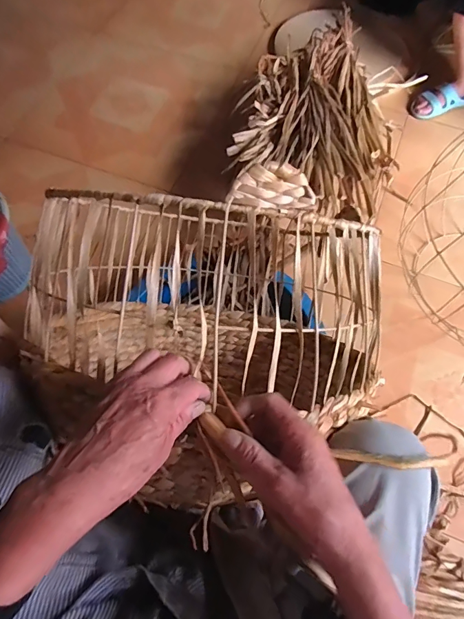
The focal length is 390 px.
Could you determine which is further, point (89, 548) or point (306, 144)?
point (306, 144)

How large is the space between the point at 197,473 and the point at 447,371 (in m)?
0.768

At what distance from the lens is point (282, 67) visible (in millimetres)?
1067

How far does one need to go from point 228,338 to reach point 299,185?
1.791ft

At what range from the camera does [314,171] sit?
0.857 metres

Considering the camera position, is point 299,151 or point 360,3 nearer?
point 299,151

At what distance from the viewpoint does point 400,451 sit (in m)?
0.403

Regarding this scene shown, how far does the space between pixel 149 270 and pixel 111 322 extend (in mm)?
136

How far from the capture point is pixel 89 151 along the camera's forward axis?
3.738 feet

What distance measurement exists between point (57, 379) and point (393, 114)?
1.349m

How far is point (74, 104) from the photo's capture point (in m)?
1.241

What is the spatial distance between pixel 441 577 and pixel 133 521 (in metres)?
0.624

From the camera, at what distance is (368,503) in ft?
1.256

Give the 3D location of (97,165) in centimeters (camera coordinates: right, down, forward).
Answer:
(-38.9, -41.4, 111.8)

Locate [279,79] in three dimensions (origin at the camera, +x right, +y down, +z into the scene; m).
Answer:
(0.132, -0.632, 1.066)

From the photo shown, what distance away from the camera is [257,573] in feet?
1.372

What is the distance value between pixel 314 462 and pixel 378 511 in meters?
0.121

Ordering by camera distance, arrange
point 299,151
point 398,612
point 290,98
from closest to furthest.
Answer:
point 398,612, point 299,151, point 290,98

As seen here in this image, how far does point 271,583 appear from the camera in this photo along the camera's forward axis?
0.409 m

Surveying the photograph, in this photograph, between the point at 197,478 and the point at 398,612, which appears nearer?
the point at 398,612

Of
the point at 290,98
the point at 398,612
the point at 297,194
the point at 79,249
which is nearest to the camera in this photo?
the point at 398,612

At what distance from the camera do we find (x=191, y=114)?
4.178ft

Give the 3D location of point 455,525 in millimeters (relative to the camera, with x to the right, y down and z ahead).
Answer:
(458, 442, 793)
